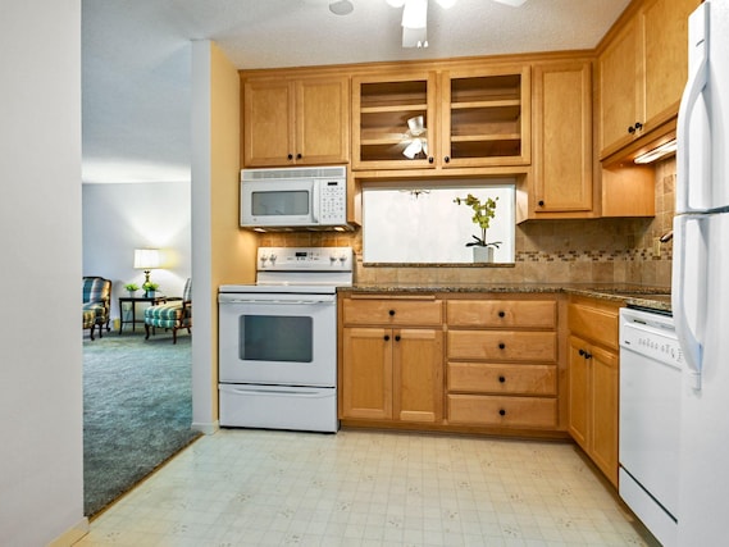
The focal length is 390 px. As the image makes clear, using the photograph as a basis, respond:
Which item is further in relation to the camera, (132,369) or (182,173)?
(182,173)

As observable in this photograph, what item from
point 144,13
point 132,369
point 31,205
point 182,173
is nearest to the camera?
point 31,205

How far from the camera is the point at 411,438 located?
2.35m

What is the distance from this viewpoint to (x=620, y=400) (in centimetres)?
158

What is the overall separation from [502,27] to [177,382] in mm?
3625

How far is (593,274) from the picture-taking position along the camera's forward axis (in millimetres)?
2696

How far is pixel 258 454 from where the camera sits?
218cm

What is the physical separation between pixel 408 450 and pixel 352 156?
1.86m

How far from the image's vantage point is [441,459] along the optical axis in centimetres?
209

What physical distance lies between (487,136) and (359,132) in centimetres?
85

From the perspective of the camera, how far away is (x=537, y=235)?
2764 millimetres

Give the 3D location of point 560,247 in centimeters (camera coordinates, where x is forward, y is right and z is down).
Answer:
(274, 140, -18)

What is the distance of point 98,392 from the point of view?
3.23 meters

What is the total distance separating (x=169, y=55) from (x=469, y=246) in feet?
7.94

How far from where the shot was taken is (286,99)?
2.71 metres

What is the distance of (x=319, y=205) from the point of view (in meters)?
2.62

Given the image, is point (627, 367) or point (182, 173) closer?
point (627, 367)

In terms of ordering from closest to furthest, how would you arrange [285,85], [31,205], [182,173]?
1. [31,205]
2. [285,85]
3. [182,173]

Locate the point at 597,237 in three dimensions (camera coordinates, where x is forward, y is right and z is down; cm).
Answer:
(269, 164, -25)

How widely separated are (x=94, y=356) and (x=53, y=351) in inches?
145

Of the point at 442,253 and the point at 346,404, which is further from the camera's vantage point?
the point at 442,253

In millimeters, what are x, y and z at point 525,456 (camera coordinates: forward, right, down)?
(2108, 884, 999)

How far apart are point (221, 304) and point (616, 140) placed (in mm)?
2513
